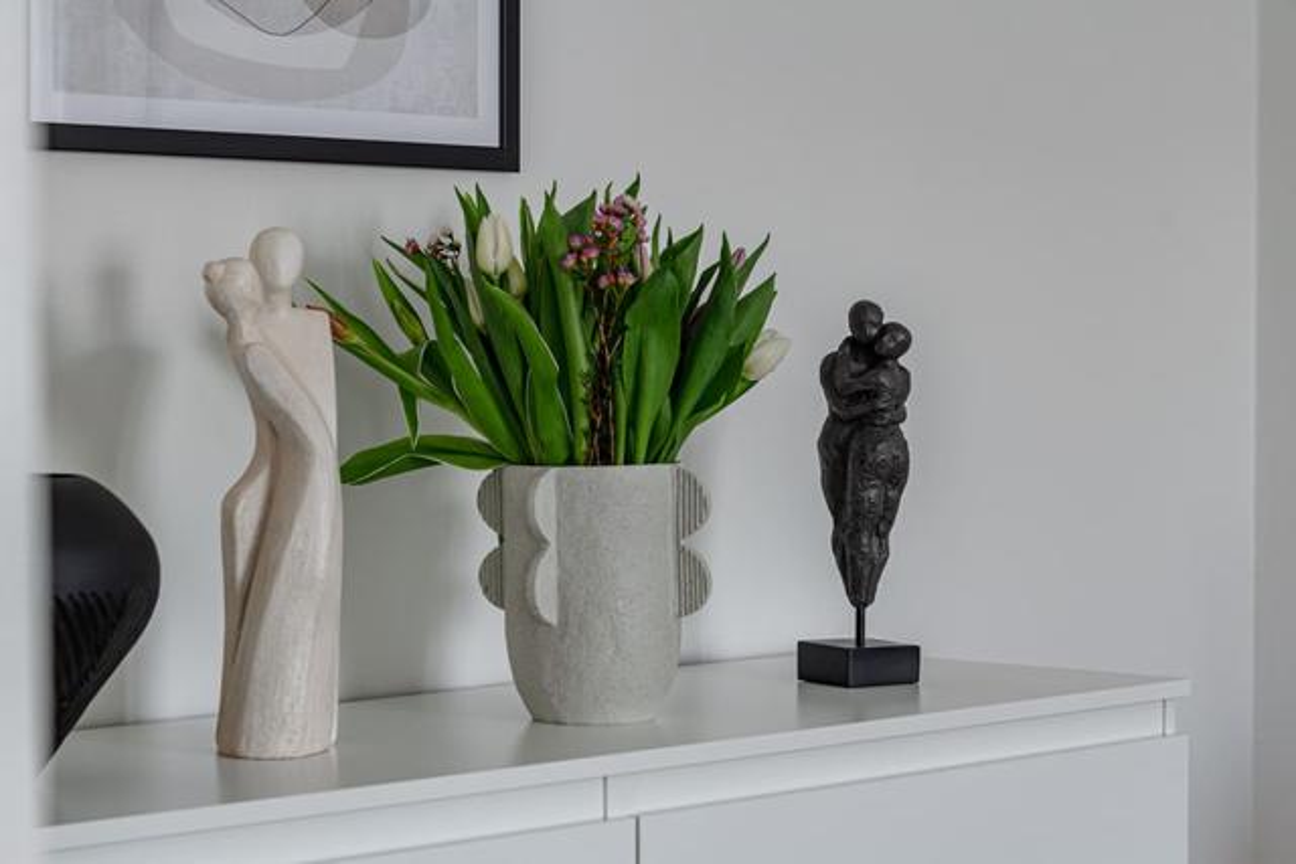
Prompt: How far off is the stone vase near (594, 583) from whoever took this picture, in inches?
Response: 93.2 in.

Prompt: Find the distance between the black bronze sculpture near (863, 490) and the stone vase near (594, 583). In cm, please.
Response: 44.5 cm.

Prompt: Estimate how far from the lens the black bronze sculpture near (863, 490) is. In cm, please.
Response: 270.9 cm.

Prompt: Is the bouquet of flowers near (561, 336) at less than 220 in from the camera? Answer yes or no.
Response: Yes.

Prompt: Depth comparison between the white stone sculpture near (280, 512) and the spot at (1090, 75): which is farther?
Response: The spot at (1090, 75).

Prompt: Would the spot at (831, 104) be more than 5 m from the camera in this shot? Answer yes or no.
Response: No.

